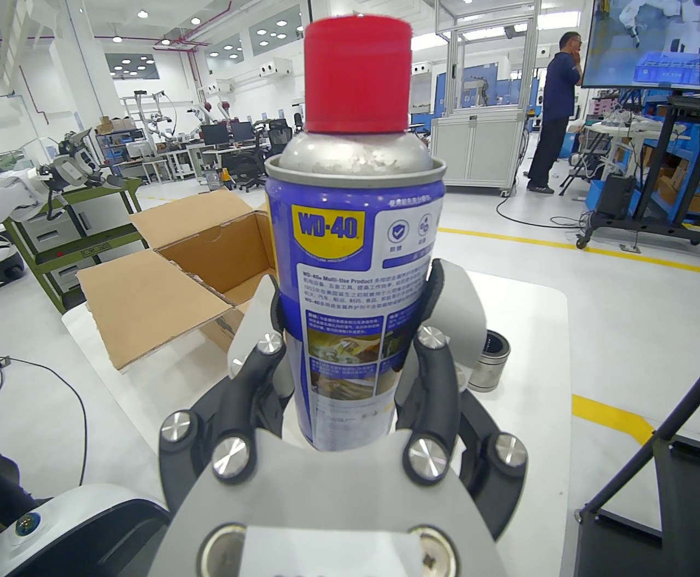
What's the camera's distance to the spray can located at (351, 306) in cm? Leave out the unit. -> 9.1
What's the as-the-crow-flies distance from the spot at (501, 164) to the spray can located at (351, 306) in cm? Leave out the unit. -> 373.9
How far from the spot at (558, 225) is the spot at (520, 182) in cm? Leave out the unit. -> 181.0
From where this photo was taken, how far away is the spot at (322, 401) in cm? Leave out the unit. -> 12.2
